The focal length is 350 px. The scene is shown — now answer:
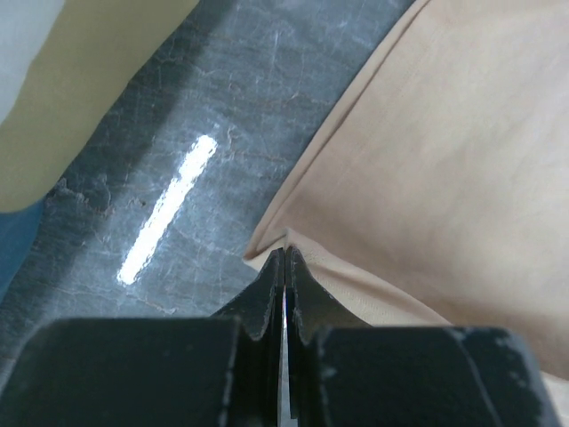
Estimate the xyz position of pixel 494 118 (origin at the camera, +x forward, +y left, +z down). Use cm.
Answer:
(24.0, -14.3, -6.7)

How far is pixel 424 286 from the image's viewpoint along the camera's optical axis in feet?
0.848

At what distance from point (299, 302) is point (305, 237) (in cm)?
15.5

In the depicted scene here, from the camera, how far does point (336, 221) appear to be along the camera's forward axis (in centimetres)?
24.4

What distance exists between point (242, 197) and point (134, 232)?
0.249ft

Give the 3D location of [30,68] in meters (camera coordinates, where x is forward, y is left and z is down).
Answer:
(0.111, 0.084, -0.047)

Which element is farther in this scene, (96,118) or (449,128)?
(449,128)

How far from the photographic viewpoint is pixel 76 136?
146mm

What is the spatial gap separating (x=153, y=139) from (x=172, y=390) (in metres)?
0.217

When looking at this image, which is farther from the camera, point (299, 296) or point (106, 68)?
point (106, 68)

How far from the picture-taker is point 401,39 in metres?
0.225

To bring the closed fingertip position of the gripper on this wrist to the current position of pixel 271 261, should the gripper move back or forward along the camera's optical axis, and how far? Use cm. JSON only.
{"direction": "back", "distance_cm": 2.5}

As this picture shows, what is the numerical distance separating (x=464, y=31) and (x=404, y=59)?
0.144 ft

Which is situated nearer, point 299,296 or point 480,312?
point 299,296

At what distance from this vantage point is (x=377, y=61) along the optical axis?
8.88 inches

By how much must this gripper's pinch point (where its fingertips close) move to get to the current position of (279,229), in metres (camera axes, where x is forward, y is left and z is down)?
(0.092, 0.005, -0.008)

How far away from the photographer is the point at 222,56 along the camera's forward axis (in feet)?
0.712

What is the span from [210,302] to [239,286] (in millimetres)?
24

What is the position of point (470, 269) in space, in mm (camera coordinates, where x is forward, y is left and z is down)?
(259, -136, 41)

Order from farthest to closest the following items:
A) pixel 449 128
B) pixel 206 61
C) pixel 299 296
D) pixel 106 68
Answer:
1. pixel 449 128
2. pixel 206 61
3. pixel 106 68
4. pixel 299 296

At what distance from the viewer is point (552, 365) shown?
28.2cm

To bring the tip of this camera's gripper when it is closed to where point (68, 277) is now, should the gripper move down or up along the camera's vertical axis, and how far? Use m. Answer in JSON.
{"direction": "down", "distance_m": 0.024}

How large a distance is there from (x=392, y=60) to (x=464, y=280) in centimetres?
16.7

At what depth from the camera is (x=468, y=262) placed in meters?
0.258

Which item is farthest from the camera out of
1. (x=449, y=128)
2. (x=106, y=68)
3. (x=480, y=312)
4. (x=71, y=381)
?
(x=480, y=312)

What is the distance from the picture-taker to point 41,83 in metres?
0.117

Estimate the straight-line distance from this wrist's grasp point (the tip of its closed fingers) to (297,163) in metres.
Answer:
0.100
